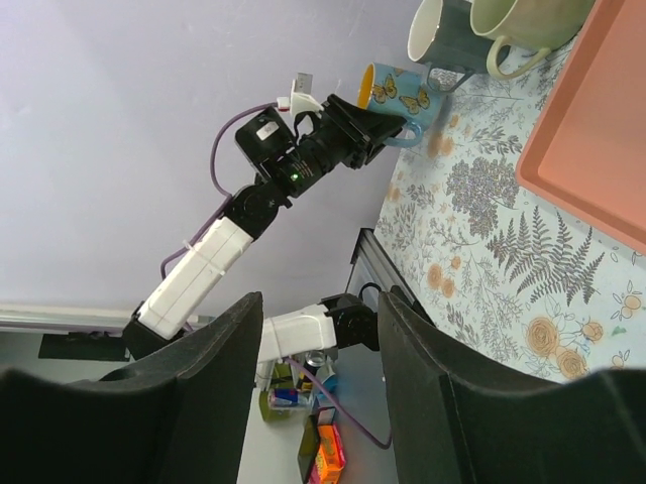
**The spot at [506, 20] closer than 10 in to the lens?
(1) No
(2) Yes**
1

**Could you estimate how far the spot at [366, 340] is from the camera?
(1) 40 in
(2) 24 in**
2

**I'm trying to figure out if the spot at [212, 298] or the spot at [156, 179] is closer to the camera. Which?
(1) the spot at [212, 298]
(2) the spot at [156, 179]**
2

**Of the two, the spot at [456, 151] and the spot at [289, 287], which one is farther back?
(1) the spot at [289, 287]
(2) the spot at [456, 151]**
1

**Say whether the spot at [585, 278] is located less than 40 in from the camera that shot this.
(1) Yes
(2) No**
1

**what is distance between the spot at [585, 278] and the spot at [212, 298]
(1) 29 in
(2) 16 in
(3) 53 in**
1

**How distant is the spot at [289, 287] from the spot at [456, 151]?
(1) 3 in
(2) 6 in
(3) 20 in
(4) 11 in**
3

